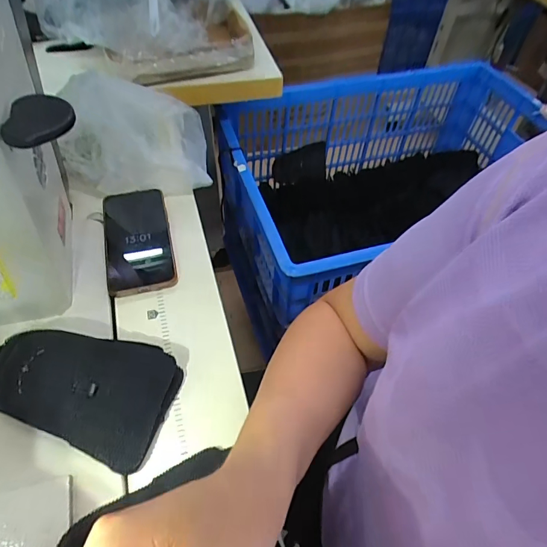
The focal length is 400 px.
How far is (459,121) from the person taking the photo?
100.4 centimetres

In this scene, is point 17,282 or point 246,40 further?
point 246,40

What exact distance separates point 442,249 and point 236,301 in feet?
3.675

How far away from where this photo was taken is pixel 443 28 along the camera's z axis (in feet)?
5.047

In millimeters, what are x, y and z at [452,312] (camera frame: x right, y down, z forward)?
(104, 23, 233)

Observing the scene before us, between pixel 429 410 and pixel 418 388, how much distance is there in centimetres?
1.4

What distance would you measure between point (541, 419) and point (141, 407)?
0.294m

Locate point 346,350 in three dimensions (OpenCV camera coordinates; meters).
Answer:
(0.059, 0.063, 0.327)

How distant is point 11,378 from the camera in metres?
0.342

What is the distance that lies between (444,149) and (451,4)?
2.597ft

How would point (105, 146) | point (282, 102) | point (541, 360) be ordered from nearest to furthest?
point (541, 360)
point (105, 146)
point (282, 102)

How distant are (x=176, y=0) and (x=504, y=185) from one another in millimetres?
607

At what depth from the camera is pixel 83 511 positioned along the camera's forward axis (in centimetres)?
31.1

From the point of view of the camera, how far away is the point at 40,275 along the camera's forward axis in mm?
371

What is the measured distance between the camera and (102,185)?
51.4cm

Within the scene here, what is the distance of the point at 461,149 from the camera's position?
104.1 cm

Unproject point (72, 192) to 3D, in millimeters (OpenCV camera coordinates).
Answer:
(-266, -107, 530)

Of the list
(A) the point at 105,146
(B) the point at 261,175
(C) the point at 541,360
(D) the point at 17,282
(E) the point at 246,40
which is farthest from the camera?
(B) the point at 261,175

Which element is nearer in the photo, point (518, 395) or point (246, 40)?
point (518, 395)

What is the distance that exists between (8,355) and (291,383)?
262 mm

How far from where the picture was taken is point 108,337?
16.13 inches

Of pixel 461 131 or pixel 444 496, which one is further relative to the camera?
pixel 461 131

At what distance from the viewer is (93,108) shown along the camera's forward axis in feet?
1.530
